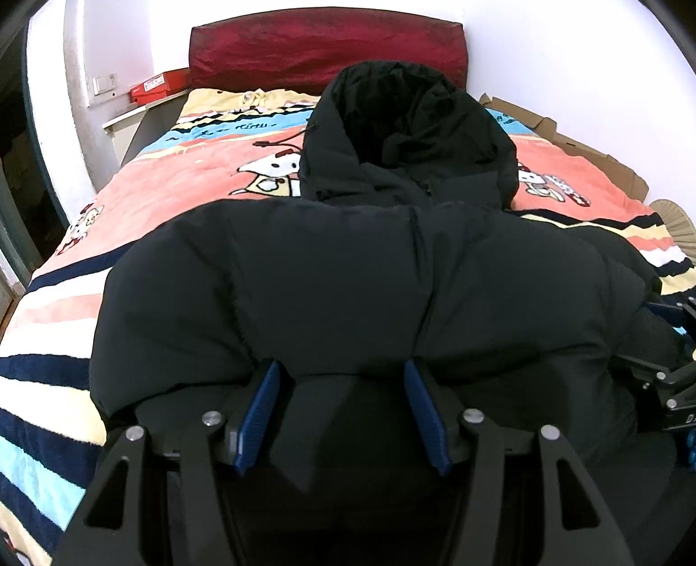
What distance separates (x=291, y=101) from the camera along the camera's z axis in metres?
0.98

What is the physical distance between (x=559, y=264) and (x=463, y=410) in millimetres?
104

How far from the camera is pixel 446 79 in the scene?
30.9cm

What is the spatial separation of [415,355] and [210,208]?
0.12 metres

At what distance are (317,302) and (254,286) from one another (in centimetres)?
2.9

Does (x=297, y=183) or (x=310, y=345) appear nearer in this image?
(x=310, y=345)

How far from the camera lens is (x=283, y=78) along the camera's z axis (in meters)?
1.04

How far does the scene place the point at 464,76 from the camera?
1147mm

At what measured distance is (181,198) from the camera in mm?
340

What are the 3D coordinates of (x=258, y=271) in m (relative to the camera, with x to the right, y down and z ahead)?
(-0.039, -0.005, 0.117)

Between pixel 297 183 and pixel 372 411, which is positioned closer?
pixel 372 411

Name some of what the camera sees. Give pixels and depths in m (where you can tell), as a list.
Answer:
- black puffy hooded jacket [346, 281]: 0.115 m
- dark red headboard [324, 46]
- red box [159, 89]: 0.811 m
- striped cartoon blanket [166, 191]: 0.374 m

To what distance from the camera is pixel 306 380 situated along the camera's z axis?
0.10 metres

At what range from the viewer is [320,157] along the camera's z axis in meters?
0.27

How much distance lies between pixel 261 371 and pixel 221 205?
8.8 cm

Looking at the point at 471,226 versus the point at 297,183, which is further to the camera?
the point at 297,183

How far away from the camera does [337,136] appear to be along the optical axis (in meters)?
0.26

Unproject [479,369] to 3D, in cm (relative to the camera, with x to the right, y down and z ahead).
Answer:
(5.7, 3.7, 10.5)
